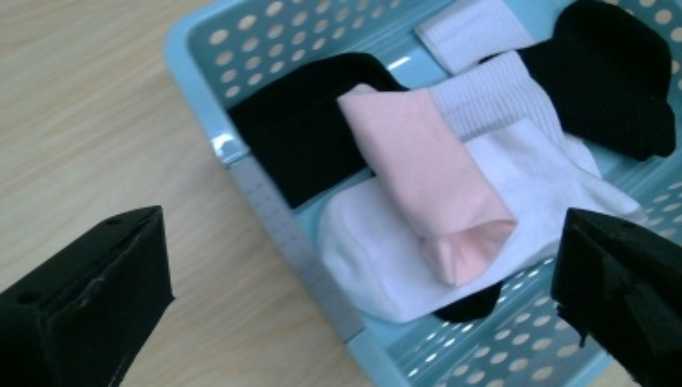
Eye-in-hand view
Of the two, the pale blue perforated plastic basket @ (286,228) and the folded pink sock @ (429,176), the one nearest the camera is the pale blue perforated plastic basket.
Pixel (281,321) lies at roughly 21.9 centimetres from the camera.
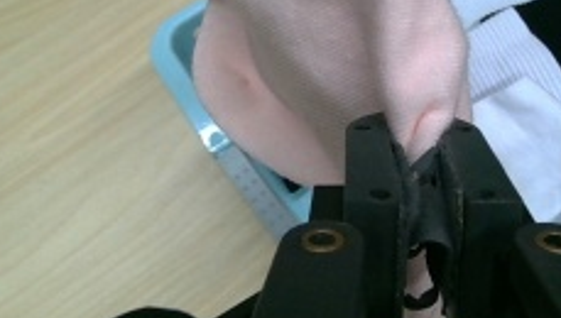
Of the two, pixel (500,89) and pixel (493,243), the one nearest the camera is pixel (493,243).
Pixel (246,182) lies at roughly 22.2 centimetres from the camera.
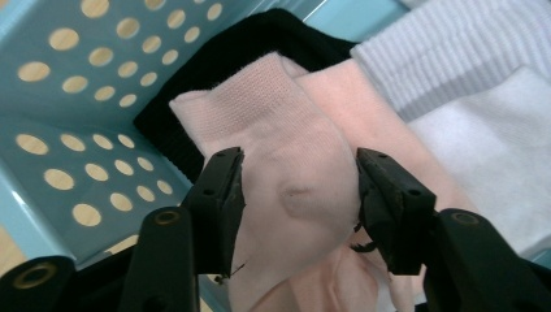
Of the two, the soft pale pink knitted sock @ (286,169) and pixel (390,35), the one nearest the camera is the soft pale pink knitted sock @ (286,169).
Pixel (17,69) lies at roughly 8.8 centimetres from the camera.
